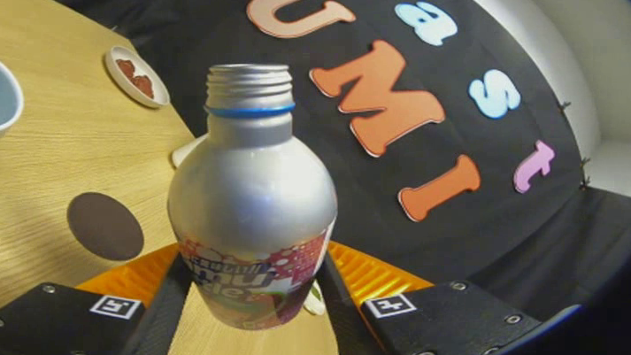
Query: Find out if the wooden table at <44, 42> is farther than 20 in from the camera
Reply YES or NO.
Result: NO
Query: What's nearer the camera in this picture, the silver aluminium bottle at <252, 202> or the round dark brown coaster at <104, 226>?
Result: The silver aluminium bottle
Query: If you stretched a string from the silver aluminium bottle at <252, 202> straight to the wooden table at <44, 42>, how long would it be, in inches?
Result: 17.3 in
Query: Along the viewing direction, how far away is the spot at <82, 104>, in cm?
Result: 28.6 cm
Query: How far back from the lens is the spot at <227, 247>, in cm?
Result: 9.1 cm
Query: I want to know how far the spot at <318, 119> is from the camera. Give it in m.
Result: 0.741 m
